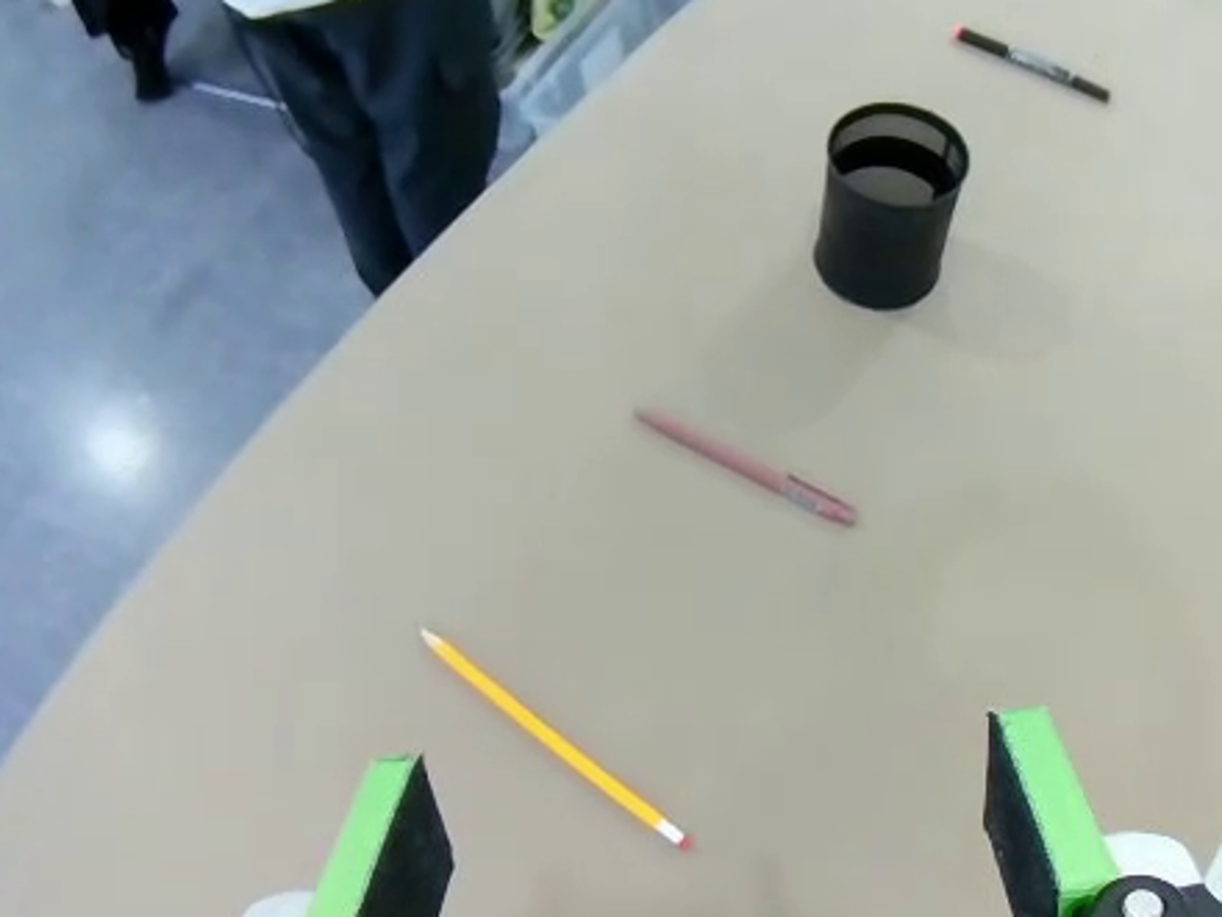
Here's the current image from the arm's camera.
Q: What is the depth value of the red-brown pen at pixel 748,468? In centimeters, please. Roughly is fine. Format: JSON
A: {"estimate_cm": 57}
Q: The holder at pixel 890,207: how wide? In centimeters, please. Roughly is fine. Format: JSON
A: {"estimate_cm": 8}
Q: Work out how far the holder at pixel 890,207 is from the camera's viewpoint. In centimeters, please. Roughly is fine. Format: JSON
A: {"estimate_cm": 53}
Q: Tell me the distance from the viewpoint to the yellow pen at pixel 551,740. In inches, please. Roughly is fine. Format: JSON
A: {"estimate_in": 20}
